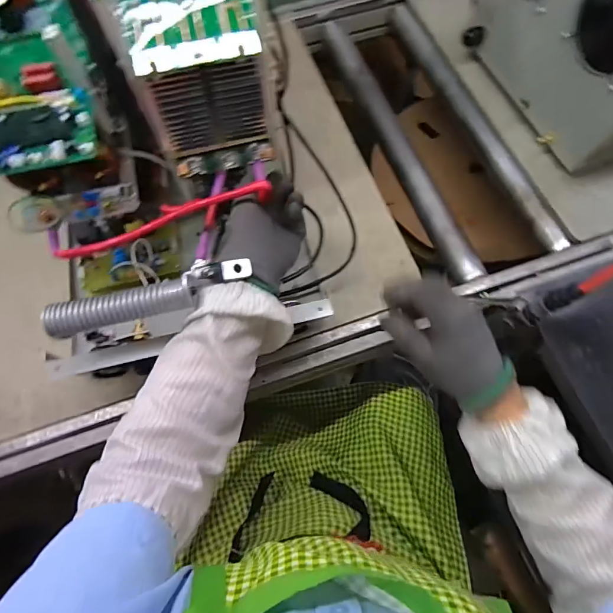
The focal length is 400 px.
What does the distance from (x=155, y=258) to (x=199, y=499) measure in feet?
1.034

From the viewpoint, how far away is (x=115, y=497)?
0.301 m

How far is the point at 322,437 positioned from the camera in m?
0.650

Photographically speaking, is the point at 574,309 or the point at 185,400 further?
the point at 574,309

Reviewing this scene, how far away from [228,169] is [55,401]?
1.185 feet

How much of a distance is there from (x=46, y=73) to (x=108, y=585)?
0.402 m

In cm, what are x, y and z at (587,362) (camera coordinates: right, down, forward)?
(34.7, 6.9, 49.8)

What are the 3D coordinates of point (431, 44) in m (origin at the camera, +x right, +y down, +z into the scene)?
(0.232, -0.483, 0.743)

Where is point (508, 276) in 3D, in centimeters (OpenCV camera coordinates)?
(27.9, -4.2, 55.4)

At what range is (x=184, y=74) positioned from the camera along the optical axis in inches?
14.99

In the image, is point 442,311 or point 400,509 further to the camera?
point 400,509

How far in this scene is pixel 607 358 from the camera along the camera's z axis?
1.625 feet

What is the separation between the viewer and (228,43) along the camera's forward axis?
36.7 cm

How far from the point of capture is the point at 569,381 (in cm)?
49.8

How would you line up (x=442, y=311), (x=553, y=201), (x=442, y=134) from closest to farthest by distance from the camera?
(x=442, y=311) < (x=553, y=201) < (x=442, y=134)

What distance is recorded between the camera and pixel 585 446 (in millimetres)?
499

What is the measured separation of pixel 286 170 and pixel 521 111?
16.27 inches

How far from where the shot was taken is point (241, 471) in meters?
0.609

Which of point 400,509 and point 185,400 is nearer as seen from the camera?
point 185,400

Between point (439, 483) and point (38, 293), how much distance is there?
2.215 feet

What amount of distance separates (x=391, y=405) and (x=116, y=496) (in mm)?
430

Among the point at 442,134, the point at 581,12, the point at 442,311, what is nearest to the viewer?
the point at 442,311

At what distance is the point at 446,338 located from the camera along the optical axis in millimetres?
361
